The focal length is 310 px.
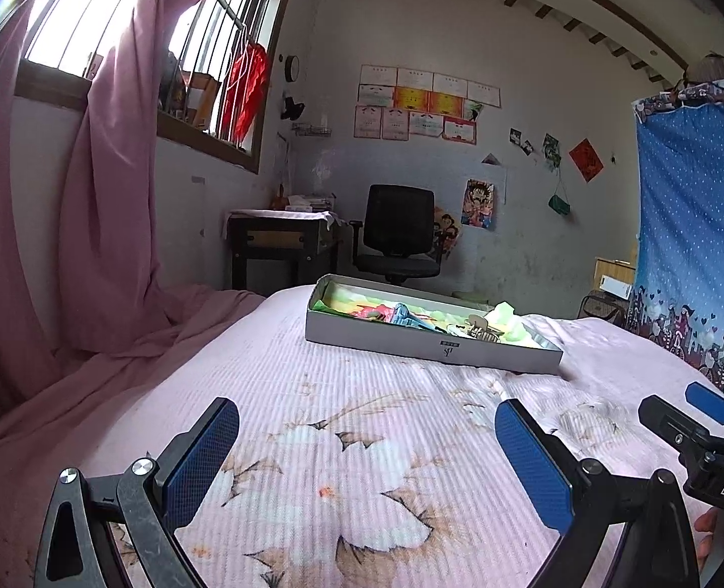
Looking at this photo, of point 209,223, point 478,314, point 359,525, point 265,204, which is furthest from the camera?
point 265,204

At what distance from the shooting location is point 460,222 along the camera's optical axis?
226.8 centimetres

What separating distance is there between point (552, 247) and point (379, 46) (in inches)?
88.44

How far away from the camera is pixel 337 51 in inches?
77.75

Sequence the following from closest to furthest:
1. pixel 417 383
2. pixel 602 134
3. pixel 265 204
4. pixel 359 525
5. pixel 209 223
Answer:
pixel 359 525
pixel 417 383
pixel 209 223
pixel 265 204
pixel 602 134

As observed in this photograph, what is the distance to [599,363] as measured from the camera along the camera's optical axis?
1.398ft

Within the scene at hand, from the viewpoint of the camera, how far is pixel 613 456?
0.168 m

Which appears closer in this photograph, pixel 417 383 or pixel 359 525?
pixel 359 525

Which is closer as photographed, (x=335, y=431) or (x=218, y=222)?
(x=335, y=431)

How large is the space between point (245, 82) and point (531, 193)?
2204 mm

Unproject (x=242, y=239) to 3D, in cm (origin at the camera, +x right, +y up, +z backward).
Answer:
(-47.8, 22.3, -116.4)

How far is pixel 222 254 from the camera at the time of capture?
114.3 cm

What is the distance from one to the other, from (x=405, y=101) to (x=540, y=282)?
1.860 m

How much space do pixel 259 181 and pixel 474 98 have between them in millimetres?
1840

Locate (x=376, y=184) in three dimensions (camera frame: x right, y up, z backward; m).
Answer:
(0.095, 0.759, -2.053)

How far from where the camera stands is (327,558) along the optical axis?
10.1 centimetres

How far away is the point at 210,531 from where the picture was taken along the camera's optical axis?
0.338 ft

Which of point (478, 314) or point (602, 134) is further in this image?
point (602, 134)

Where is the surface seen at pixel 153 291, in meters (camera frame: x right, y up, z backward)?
(-0.493, 0.012, -0.615)

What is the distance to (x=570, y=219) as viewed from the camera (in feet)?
7.248

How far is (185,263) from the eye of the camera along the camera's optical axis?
87.8 centimetres

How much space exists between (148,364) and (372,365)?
0.462m

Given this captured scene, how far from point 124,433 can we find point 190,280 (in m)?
0.854
